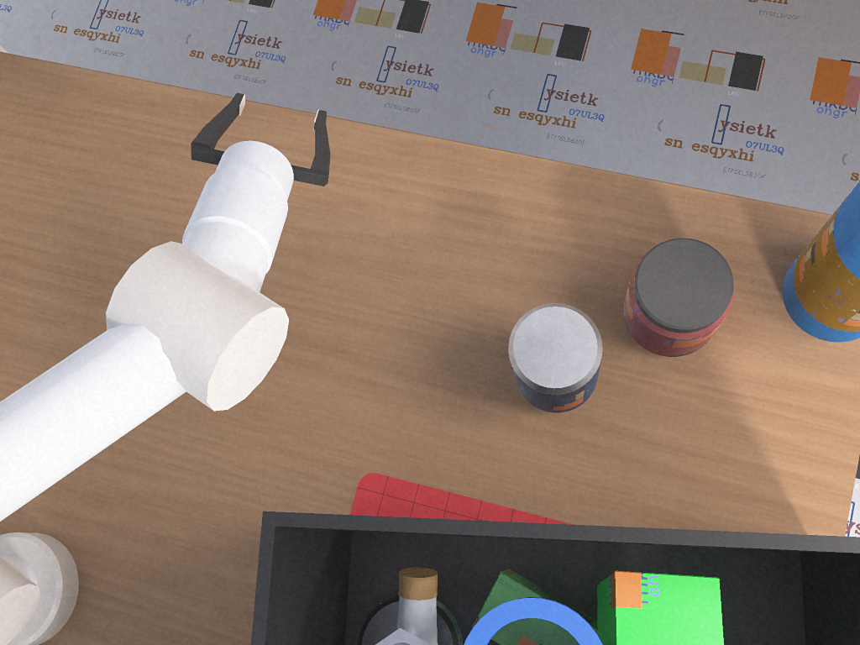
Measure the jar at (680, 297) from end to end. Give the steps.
True size ≈ 8.0 cm
Edge pixels: (629, 281), (727, 313)
Apparent size = √((727 - 629)² + (313 - 281)²) = 103 px
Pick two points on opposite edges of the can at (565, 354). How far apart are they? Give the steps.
True size ≈ 7.1 cm
Edge pixels: (513, 368), (601, 346)
Apparent size = √((601 - 513)² + (368 - 346)²) = 91 px
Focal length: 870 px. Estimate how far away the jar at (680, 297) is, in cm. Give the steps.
Depth = focal length × true size / apparent size = 870 × 8.0 / 103 = 67.6 cm
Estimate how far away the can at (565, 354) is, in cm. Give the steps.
Depth = focal length × true size / apparent size = 870 × 7.1 / 91 = 67.9 cm
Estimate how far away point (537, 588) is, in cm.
69.2
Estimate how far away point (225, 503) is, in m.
0.81
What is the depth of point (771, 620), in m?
0.71
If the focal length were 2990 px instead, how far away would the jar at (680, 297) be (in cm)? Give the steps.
Depth = focal length × true size / apparent size = 2990 × 8.0 / 103 = 232.2 cm
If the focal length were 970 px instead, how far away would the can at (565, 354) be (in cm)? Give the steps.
Depth = focal length × true size / apparent size = 970 × 7.1 / 91 = 75.7 cm
